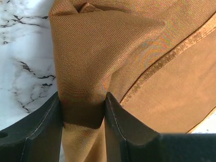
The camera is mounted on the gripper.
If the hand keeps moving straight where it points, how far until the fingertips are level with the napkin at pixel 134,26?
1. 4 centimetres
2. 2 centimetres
2
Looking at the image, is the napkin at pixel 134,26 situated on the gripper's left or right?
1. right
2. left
1
